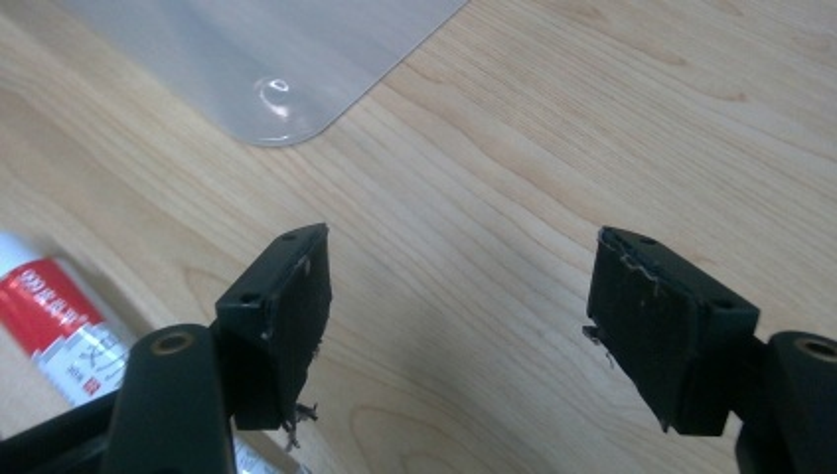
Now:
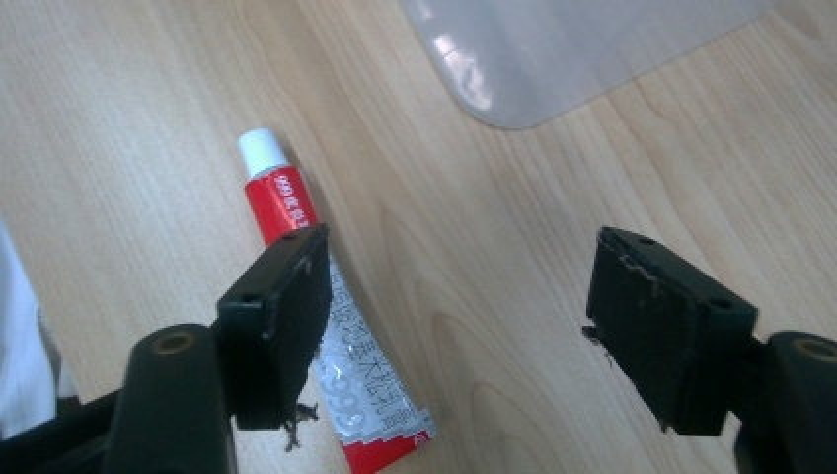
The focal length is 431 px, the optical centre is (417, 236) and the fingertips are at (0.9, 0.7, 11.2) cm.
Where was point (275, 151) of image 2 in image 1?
[17, 250]
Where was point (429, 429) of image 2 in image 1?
out of view
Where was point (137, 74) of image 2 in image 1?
out of view
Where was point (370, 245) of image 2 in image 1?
[181, 313]
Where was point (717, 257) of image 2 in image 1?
[547, 182]
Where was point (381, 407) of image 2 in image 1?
out of view
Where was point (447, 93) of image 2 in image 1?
[222, 134]
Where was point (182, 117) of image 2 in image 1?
out of view
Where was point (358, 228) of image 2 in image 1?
[161, 299]
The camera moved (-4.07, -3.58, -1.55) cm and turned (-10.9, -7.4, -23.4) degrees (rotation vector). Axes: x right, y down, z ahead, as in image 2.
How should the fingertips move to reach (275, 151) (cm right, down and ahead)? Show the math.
Match in image 1: (17, 250)
Lens distortion: small
Corrected for the turn = (17, 250) rotated by (10.9, 7.4, 23.4) degrees = (135, 31)
Shift in x = 135 − 275 = -140 px
Pixels from centre = 135 − 417 = -282 px
Depth = (focal length × move right − pixels from centre × move ahead) / shift = (431 × (-4.07) − (-282) × (-1.55)) / (-140) = (-1754.17 − 437.1) / (-140) = -2191.27 / (-140) = 15.7 cm
Right of the camera = (x − centre x) × depth / focal length = (275 − 417) × 15.7 / 431 = -5.2 cm
Down from the camera = (y − centre y) × depth / focal length = (151 − 236) × 15.7 / 431 = -3.1 cm
Offset = (right, down, depth) − fingertips = (-5.2, -3.1, 15.7) − (0.9, 0.7, 11.2) = (-6.1, -3.8, 4.5) cm
Between the fingers? no
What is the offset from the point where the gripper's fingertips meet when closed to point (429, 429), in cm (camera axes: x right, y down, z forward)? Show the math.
Match in image 1: out of view, so can't triangulate
Depth by eye ≈ 15.0 cm
Right of the camera = (x − centre x) × depth / focal length = (429 − 417) × 15.0 / 431 = 0.4 cm
Down from the camera = (y − centre y) × depth / focal length = (429 − 236) × 15.0 / 431 = 6.7 cm
Offset = (right, down, depth) − fingertips = (0.4, 6.7, 15.0) − (0.9, 0.7, 11.2) = (-0.5, 6.0, 3.8) cm
Between the fingers? no
